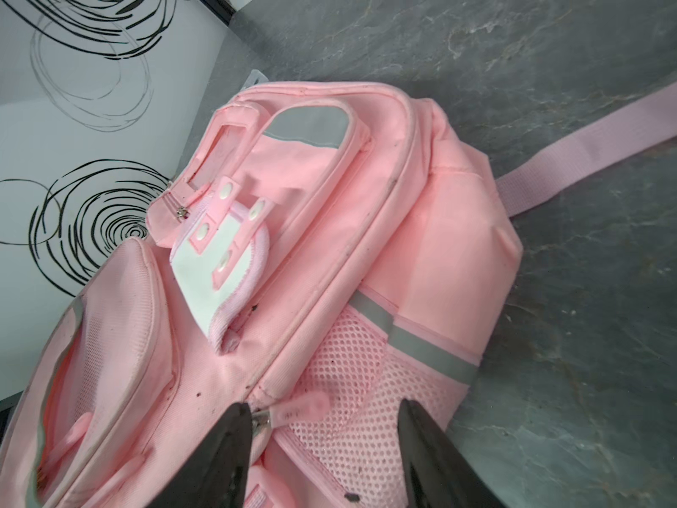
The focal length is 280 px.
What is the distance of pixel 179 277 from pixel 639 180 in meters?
0.262

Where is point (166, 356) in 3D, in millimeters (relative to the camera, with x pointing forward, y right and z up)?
(166, -104, -58)

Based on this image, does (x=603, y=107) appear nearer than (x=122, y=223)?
Yes

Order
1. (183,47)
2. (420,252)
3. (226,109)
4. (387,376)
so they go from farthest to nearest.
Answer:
(183,47)
(226,109)
(420,252)
(387,376)

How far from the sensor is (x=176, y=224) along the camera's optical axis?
0.786 ft

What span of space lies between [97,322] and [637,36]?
406 mm

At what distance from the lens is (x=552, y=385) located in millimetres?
147

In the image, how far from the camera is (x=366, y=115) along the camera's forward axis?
0.178 meters

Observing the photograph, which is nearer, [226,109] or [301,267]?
[301,267]

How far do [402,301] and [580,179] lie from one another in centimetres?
11.9

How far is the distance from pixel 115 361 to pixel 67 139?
0.604m

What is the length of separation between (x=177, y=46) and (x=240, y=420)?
812 mm

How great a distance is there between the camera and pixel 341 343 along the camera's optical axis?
0.131 meters

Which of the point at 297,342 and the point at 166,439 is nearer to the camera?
the point at 297,342

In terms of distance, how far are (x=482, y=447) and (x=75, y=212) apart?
778 mm

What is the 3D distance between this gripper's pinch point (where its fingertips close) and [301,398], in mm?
33

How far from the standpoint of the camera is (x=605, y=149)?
0.515ft

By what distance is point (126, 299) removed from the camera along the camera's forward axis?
0.683 feet

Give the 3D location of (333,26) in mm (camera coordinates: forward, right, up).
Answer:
(356, -8, 269)

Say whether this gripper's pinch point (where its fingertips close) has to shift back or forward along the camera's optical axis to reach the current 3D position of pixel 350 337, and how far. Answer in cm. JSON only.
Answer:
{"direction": "forward", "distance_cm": 3.6}

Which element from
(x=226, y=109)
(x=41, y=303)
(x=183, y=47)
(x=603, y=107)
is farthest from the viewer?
(x=183, y=47)

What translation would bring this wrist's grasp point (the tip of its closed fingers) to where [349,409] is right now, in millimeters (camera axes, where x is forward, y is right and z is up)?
(31, 11, -14)

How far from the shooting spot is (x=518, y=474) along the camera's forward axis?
14.6 centimetres

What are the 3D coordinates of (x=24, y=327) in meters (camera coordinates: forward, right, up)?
(0.553, -0.655, -0.143)

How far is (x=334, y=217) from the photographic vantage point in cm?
15.6

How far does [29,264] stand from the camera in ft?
1.764

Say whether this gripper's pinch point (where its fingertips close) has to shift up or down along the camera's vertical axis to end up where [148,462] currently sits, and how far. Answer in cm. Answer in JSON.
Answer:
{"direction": "down", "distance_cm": 5.8}
